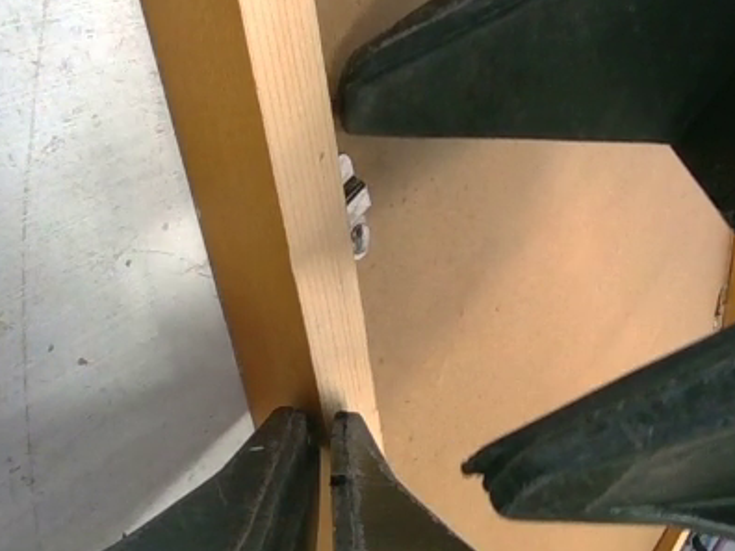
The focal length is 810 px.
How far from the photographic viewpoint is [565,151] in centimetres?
22.4

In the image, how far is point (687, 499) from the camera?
10.5cm

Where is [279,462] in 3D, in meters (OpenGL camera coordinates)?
(-0.012, -0.026, -0.110)

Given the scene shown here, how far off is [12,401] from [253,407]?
0.168ft

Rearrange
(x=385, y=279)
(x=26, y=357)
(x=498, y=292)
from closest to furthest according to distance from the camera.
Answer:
(x=26, y=357)
(x=385, y=279)
(x=498, y=292)

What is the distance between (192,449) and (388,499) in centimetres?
6.2

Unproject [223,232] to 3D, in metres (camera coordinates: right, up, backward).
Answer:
(-0.024, 0.007, -0.134)

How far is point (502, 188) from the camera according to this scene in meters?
0.202

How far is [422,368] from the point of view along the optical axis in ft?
0.627

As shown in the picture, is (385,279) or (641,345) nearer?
(385,279)

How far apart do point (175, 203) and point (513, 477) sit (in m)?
0.071

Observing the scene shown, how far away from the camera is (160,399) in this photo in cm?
13.7

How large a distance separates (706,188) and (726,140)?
1.0cm

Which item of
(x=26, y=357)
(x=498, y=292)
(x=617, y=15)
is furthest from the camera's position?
(x=498, y=292)

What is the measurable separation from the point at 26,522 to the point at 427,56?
97 millimetres

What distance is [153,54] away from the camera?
0.402ft

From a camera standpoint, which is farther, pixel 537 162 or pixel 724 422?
pixel 537 162

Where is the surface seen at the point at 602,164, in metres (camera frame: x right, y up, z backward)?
(0.070, 0.033, -0.244)

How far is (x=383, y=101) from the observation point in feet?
0.453

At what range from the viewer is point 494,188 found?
0.199m

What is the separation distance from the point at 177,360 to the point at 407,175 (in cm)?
6.4

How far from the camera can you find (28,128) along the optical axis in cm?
10.8

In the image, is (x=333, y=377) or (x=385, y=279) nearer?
(x=333, y=377)
